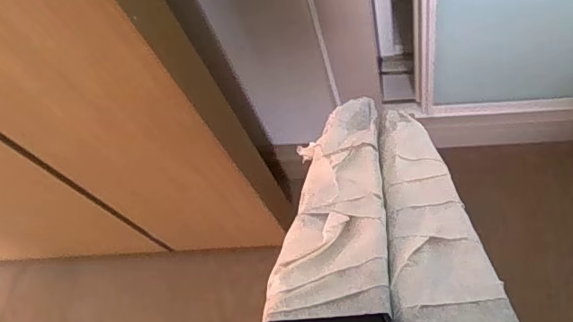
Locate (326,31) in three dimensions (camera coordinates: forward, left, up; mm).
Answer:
(544, -38, 120)

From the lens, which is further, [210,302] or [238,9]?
[210,302]

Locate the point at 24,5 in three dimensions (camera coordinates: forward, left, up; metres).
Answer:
(0.314, 0.136, 0.081)

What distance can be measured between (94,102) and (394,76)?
44.9 centimetres

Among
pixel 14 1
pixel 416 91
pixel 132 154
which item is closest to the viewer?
pixel 14 1

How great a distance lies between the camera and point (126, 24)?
328 mm

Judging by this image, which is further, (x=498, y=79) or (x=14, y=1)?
(x=498, y=79)

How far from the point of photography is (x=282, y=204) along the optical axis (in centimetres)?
67.6

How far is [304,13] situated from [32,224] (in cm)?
37.9

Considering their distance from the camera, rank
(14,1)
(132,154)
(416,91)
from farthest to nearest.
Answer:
1. (416,91)
2. (132,154)
3. (14,1)

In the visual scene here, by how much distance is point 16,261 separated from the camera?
0.809 metres

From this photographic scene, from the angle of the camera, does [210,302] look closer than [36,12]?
No

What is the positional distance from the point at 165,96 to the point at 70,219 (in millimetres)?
296

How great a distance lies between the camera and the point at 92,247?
29.15 inches

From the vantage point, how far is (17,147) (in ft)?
1.563

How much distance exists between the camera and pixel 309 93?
62.9cm

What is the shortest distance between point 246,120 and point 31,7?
373 mm

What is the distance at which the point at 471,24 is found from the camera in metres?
0.565

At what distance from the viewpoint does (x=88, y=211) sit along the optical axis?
0.616 metres

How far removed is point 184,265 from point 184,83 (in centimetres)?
42.1

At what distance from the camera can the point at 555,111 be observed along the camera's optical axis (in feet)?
2.321

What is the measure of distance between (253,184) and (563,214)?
0.408 meters

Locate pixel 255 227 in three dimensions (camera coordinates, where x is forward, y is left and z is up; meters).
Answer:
(0.669, 0.034, -0.073)
